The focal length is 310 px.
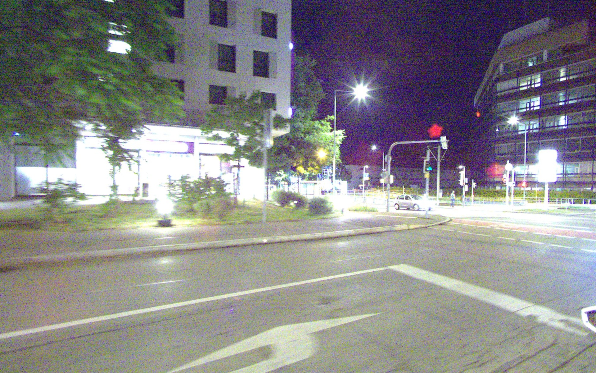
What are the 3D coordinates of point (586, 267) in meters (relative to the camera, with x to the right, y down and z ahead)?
(5.50, 1.46, 5.88)

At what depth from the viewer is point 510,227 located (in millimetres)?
11897

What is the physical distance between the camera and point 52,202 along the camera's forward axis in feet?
31.2

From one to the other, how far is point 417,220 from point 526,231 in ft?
13.3

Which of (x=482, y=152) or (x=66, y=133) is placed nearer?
(x=66, y=133)

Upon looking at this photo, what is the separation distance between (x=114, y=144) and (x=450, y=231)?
11.4 meters

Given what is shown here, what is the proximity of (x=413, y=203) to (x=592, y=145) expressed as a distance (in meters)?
40.1

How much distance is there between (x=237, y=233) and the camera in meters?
8.28

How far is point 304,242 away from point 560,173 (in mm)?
60559

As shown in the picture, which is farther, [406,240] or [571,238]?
[571,238]

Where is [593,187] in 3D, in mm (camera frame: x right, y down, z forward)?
(45579, -186, 47594)

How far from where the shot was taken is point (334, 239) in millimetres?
8532

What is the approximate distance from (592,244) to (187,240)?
35.9 ft

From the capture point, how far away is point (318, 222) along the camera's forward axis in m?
10.8

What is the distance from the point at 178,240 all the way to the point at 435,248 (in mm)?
6180

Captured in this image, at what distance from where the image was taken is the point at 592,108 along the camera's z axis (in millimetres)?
47037

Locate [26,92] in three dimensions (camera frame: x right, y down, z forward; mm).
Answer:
(-7183, -2431, 8009)

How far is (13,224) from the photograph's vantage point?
8579 mm

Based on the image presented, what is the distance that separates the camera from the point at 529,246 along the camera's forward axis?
8.18 meters

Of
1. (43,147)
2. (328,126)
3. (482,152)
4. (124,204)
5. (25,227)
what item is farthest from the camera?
(482,152)

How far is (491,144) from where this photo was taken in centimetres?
6009

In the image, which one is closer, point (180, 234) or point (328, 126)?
point (180, 234)

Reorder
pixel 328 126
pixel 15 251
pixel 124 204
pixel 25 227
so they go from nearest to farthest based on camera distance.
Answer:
pixel 15 251, pixel 25 227, pixel 124 204, pixel 328 126
